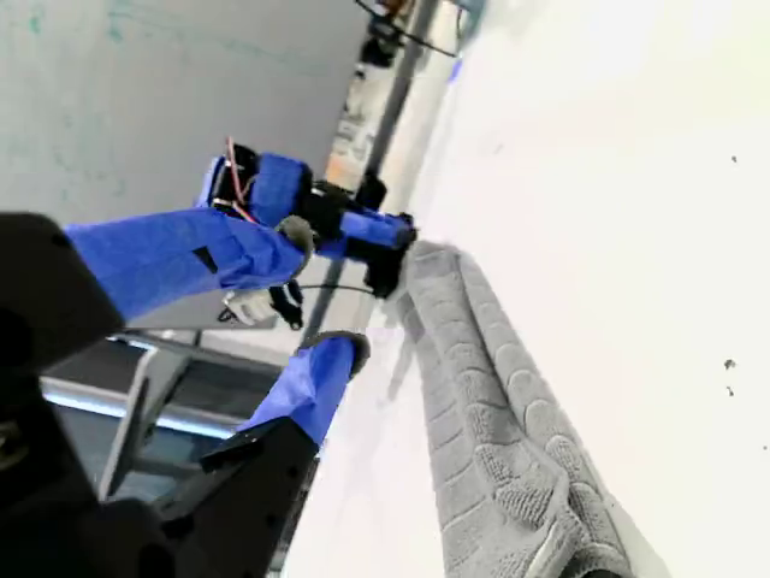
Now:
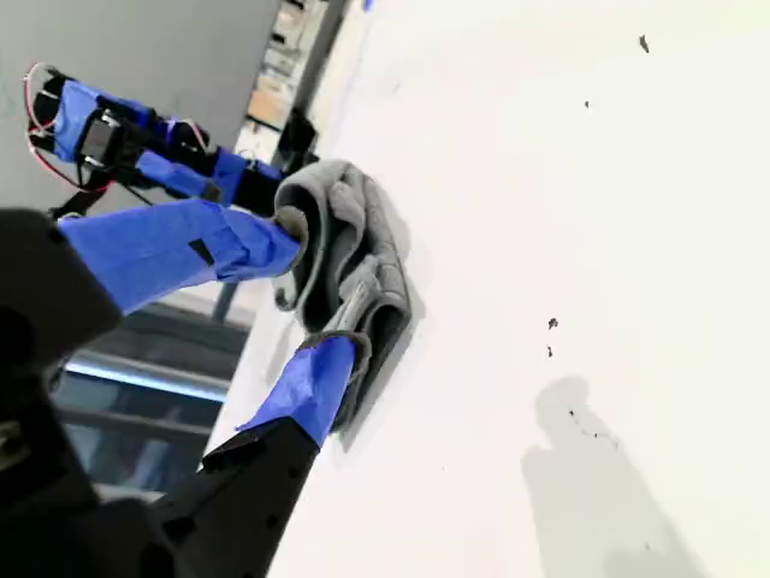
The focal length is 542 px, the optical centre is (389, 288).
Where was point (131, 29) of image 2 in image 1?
[223, 112]
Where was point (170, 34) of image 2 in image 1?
[257, 114]
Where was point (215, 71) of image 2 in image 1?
[297, 143]
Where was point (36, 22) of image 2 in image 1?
[141, 112]
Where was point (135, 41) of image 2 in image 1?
[226, 122]
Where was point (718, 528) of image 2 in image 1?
out of view
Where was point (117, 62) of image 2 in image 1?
[211, 142]
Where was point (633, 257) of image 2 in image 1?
out of view
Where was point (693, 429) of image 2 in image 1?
out of view
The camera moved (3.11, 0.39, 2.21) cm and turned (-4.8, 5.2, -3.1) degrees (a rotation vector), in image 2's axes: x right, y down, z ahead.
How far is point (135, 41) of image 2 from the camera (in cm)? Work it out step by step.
Match in image 1: (226, 122)
Lens distortion: small
Without the rotation = (226, 122) rotated by (4.8, -5.2, 3.1) degrees = (176, 54)
Shift in x = 176 - 135 = 41 px
Pixels from centre = 176 - 389 = -213 px
Depth = (focal length × move right - pixels from centre × move ahead) / shift = (542 × 3.11 - (-213) × 2.21) / 41 = (1685.62 - (-470.73)) / 41 = 2156.35 / 41 = 52.6 cm
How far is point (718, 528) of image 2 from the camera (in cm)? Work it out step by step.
Match in image 1: out of view, so can't triangulate
Estimated depth ≈ 7.7 cm
